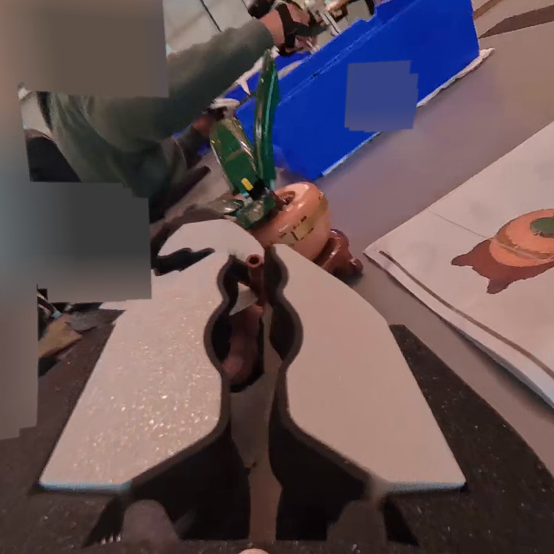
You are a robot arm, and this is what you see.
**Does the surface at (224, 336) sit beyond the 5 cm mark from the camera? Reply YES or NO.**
YES.

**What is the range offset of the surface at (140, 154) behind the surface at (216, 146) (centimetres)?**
57.5 cm.

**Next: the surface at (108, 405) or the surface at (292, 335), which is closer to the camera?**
The surface at (108, 405).

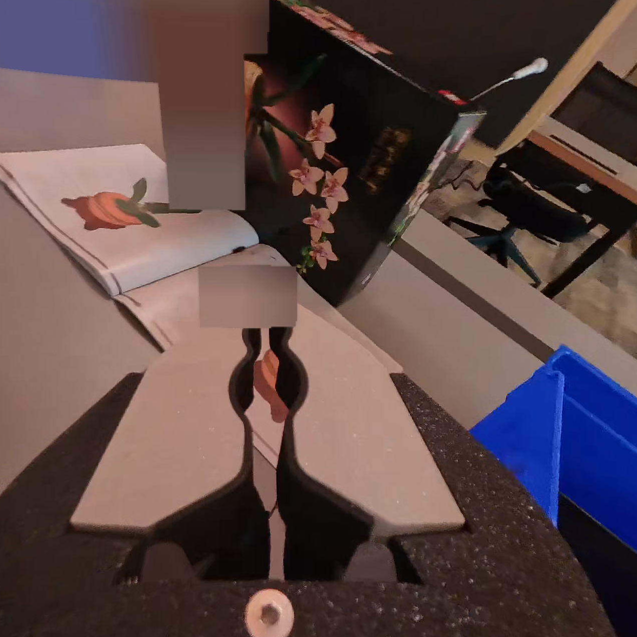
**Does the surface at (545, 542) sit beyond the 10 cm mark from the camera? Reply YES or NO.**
NO.

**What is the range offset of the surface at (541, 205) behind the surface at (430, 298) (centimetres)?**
148.8 cm.

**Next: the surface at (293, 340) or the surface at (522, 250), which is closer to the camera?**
The surface at (293, 340).

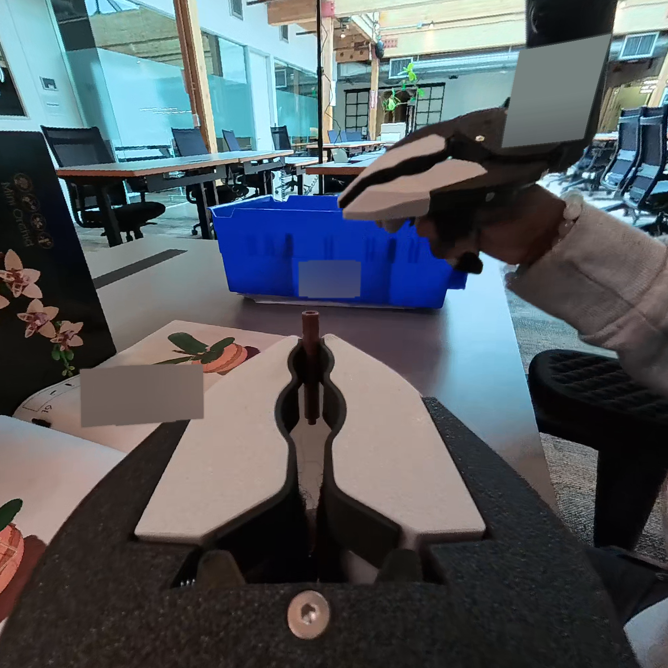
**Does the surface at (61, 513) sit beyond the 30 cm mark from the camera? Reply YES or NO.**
NO.

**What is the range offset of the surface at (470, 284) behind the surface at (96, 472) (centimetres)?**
32.3 cm.

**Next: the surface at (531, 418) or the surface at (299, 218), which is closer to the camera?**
The surface at (531, 418).

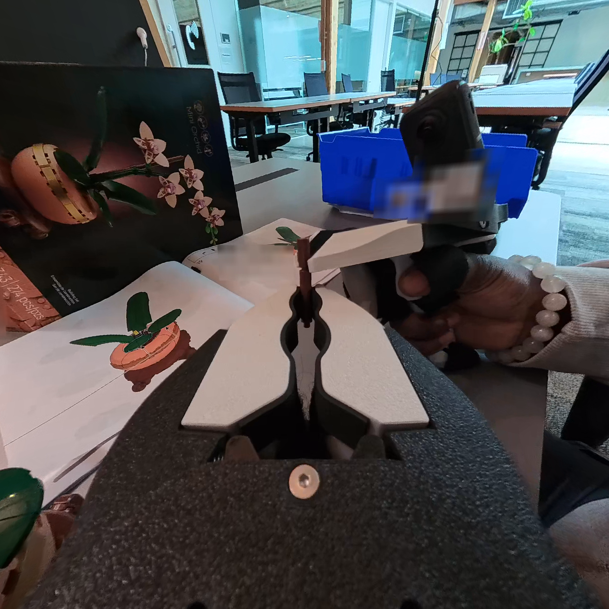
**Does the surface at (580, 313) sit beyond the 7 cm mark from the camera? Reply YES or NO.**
YES.

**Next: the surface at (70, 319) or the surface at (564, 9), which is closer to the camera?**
The surface at (70, 319).

